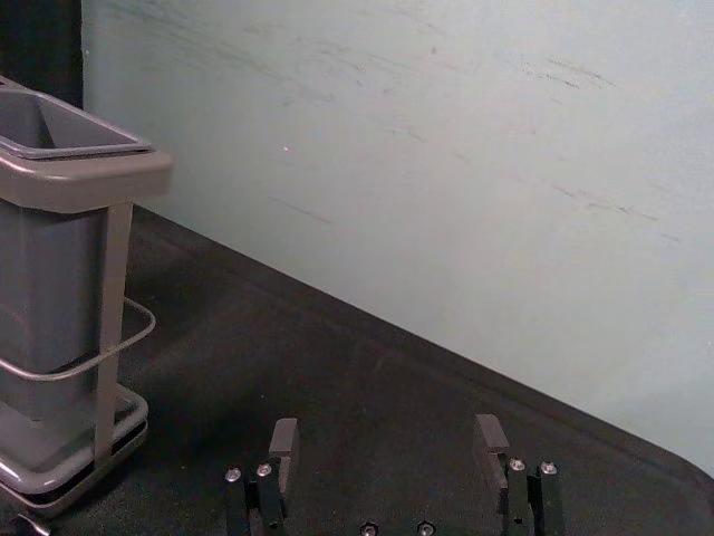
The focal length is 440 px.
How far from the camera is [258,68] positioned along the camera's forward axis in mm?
691

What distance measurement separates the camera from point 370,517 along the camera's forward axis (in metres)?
0.255

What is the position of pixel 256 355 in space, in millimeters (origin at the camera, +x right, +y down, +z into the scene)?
(-77, 67, 337)

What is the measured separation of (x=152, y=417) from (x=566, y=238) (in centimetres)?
58.5

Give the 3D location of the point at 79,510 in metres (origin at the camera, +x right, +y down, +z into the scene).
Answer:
(-0.134, 0.117, 0.211)

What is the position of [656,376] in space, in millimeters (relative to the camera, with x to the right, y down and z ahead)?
(462, 166, 669)

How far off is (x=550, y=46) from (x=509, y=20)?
63 millimetres

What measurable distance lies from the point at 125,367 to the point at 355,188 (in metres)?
0.487

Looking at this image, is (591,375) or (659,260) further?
(591,375)

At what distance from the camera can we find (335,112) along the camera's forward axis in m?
0.678

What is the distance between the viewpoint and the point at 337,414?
30.9cm

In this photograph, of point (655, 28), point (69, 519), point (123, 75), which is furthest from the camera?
point (123, 75)

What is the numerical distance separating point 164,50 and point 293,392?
67.2 centimetres

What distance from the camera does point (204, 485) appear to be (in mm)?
245

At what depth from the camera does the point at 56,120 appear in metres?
0.181

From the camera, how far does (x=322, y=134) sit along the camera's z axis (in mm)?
696

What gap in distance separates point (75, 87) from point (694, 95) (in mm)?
942

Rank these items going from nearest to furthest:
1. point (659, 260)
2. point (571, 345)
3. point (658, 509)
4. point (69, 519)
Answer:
point (69, 519) < point (658, 509) < point (659, 260) < point (571, 345)

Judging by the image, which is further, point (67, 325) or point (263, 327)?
point (263, 327)

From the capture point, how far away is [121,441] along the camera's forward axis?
9.14 inches

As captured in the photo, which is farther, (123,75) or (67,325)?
(123,75)

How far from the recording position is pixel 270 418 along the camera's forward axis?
0.292 meters

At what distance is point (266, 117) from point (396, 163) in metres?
0.229
